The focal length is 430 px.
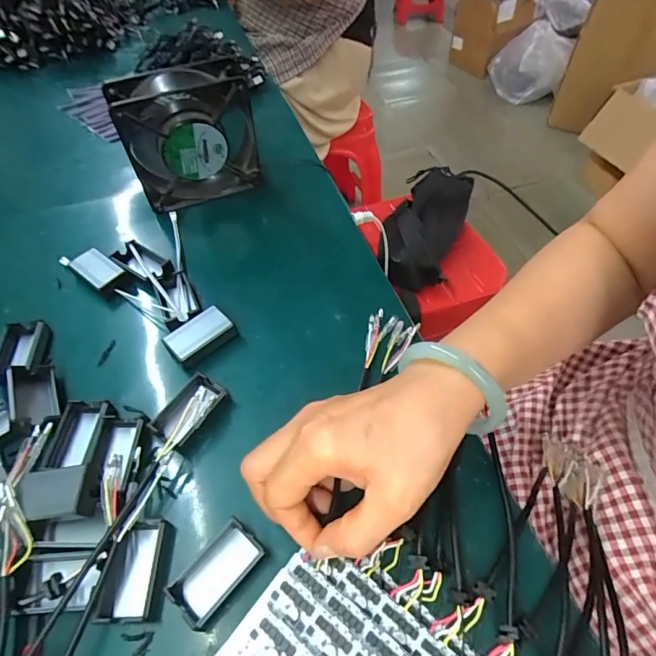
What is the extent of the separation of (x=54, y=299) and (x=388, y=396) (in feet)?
1.062

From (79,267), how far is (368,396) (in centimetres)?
29.8

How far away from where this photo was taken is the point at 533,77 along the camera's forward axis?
1.887 metres

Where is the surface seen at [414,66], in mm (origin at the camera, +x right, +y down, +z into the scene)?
(457, -1373, 2253)

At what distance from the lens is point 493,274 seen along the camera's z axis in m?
0.683

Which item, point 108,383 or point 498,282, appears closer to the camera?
point 108,383

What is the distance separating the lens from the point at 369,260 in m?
0.411

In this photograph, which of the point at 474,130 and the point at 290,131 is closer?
the point at 290,131

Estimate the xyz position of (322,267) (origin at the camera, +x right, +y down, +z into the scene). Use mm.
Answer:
(-6, -58, 414)

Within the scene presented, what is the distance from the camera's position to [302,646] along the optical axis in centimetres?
20.8

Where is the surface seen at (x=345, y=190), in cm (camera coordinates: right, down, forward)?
(6.3, -51.1, 159.2)

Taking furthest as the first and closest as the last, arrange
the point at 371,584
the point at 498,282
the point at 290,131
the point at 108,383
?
the point at 498,282, the point at 290,131, the point at 108,383, the point at 371,584

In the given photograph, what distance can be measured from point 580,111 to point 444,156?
587mm

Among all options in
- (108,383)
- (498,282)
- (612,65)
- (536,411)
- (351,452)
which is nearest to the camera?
(351,452)

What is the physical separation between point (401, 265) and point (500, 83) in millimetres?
1875

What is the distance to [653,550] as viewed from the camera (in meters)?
0.292

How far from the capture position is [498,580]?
0.236m

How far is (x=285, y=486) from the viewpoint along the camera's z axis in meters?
0.219

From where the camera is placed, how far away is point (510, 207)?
157.4cm

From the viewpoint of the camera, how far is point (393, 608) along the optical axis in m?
0.232

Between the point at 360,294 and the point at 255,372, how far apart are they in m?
0.116

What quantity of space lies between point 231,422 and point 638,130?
5.869 ft

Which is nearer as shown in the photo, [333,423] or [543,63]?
[333,423]
